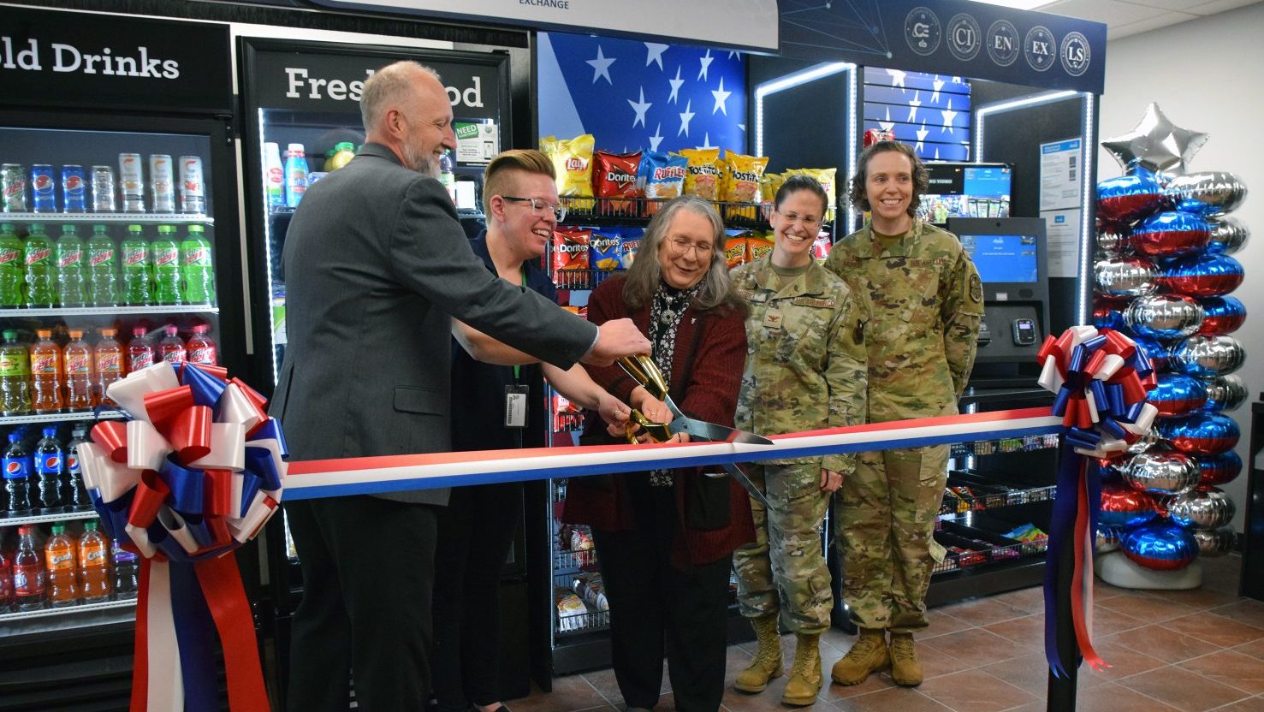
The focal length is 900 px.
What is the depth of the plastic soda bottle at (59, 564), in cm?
311.1
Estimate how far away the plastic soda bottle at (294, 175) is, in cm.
313.3
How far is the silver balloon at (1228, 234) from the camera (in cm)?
434.0
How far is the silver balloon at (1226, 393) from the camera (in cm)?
439.8
